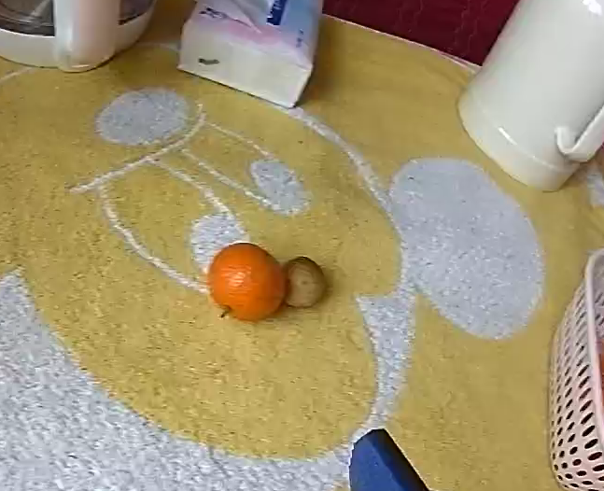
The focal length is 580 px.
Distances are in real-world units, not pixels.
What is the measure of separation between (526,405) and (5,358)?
29.9cm

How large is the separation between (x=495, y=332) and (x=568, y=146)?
17.7 centimetres

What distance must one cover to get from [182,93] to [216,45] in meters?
0.042

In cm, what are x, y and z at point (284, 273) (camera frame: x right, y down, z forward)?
(-0.9, 1.4, 28.8)

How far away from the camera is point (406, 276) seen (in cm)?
35.5

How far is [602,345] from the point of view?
1.172ft

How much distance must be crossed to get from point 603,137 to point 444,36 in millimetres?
567

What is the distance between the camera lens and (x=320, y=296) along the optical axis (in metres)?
0.310

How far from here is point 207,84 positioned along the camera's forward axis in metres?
0.404

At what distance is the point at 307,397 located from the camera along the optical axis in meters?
0.283

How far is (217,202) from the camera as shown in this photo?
0.329 metres

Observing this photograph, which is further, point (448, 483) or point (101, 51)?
point (101, 51)

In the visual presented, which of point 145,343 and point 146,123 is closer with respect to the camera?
point 145,343

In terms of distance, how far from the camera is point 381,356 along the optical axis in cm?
31.5

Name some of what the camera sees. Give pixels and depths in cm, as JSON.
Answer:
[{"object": "white thermos", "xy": [570, 60], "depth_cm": 39.3}, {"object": "tissue pack", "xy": [253, 32], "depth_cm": 37.9}, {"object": "tangerine", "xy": [245, 281], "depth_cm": 27.4}, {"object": "small brown-green fruit", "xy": [304, 281], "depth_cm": 29.9}]

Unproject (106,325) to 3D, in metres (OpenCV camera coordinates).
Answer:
(-0.095, 0.039, 0.267)

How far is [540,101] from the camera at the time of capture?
0.427 m

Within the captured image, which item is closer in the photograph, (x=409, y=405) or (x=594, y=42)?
(x=409, y=405)
